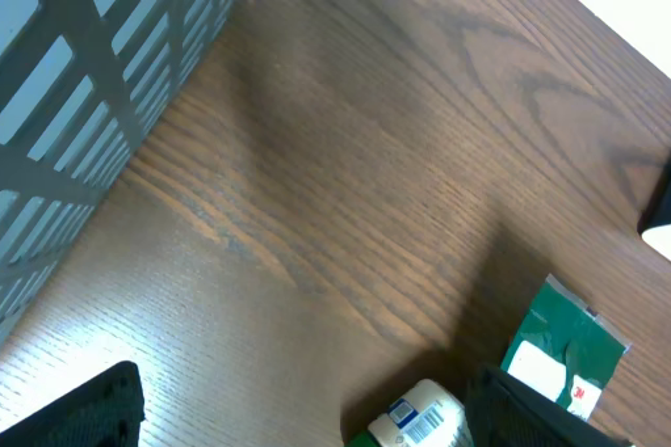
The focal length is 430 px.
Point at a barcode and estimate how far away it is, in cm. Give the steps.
Location: (427, 421)
Edges: (410, 437), (436, 413)
Apparent size = sqrt((436 - 410)**2 + (437 - 413)**2) = 35 px
Real size ~ 2.3 cm
Distance from the camera = focal length * real size / apparent size = 430 * 2.3 / 35 = 28.3 cm
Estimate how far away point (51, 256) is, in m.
0.219
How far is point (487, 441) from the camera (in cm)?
8.6
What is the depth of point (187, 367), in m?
0.298
